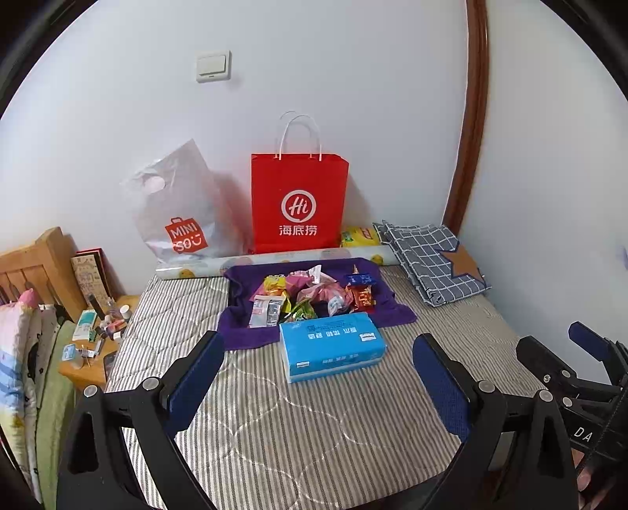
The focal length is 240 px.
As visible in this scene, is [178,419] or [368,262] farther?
[368,262]

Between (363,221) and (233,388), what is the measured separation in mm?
623

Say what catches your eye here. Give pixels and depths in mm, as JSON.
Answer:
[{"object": "striped bed", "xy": [314, 423], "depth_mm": 292}, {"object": "red paper bag", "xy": [299, 203], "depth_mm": 574}, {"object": "snacks", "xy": [310, 294], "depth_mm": 455}, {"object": "purple cloth", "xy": [243, 334], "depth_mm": 385}, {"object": "blue tissue pack", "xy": [333, 346], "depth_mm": 347}]

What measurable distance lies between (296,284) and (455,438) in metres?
0.403

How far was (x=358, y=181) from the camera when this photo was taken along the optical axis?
0.686 meters

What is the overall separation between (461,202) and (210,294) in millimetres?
850

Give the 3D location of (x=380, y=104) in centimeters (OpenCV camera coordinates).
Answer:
(17.4, -46.1, 55.4)

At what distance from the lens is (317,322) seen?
38.6 centimetres

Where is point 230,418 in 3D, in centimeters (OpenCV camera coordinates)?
(-12.7, 21.6, 28.2)

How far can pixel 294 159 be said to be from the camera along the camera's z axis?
511 mm

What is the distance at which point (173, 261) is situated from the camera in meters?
0.531

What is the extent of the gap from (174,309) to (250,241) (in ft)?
1.000

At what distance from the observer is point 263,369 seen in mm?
365

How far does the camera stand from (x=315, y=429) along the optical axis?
0.284 meters

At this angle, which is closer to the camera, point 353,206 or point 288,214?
point 288,214

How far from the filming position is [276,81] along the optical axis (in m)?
0.473

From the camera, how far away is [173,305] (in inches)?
18.22

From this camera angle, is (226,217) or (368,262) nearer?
(226,217)
